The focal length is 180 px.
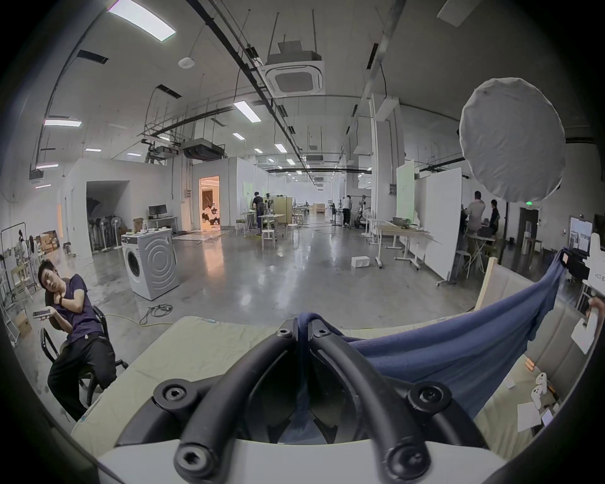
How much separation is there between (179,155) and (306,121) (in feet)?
17.272

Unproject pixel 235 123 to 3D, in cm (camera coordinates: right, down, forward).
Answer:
(-260.4, -462.2, 562.3)

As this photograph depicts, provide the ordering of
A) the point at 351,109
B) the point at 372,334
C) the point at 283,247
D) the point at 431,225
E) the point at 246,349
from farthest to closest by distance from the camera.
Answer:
the point at 351,109 > the point at 283,247 > the point at 431,225 > the point at 372,334 > the point at 246,349

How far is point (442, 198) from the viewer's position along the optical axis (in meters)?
2.366

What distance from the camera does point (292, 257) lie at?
3774 millimetres

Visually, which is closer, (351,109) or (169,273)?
(169,273)

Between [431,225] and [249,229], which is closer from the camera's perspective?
[431,225]

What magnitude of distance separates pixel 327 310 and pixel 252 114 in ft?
14.937

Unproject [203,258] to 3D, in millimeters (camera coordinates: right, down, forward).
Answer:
(-2222, 348, 3622)

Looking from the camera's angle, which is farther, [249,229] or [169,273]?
[249,229]

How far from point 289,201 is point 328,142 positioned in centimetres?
327.2

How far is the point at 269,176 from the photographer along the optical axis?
23.688 ft

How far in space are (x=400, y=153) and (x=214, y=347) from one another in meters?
6.612

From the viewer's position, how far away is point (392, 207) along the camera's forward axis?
5204 mm

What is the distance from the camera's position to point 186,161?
5865 millimetres

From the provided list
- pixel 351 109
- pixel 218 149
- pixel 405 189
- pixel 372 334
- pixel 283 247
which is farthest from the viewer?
pixel 218 149

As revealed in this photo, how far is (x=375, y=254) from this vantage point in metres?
3.895

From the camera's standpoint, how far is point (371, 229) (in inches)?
221.64

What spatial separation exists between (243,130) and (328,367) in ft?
26.103

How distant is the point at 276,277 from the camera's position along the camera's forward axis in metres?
2.784

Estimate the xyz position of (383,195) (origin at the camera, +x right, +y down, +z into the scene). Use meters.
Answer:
(2.563, -1.501, 5.223)

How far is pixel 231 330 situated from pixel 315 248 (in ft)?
12.065

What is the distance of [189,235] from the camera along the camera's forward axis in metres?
5.892
